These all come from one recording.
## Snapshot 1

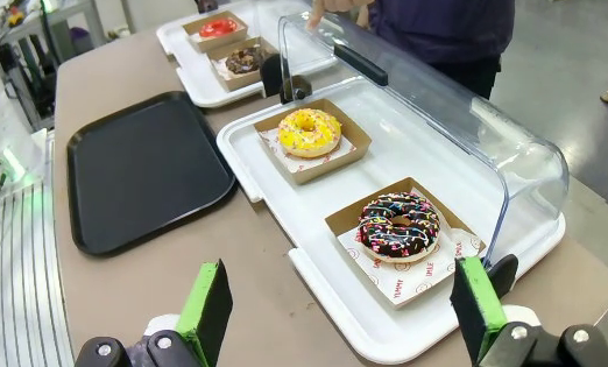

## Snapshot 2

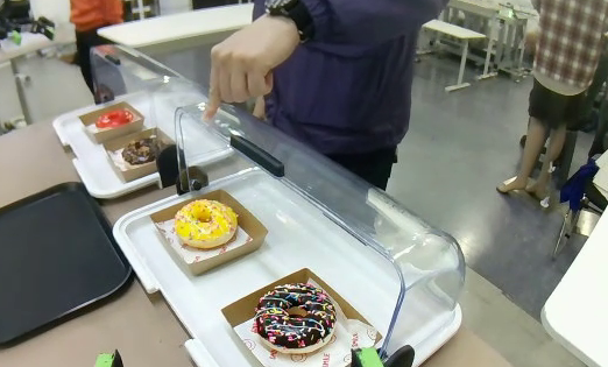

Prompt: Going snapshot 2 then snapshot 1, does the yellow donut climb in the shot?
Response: yes

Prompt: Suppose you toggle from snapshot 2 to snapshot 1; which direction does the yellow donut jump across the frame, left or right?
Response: right

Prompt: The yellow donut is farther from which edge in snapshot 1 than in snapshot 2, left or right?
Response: left

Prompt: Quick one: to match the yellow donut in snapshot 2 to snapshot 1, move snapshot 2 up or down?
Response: up

